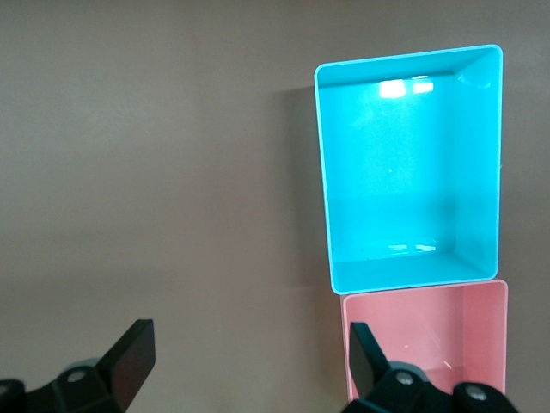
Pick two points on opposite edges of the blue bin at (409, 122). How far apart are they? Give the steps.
Physical size ≈ 25.1 cm
Edges: (323, 177), (499, 162)
Apparent size = sqrt((499 - 323)^2 + (177 - 162)^2) = 177 px
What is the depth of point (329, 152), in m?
0.548
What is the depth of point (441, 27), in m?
0.510
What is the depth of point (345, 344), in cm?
58.7
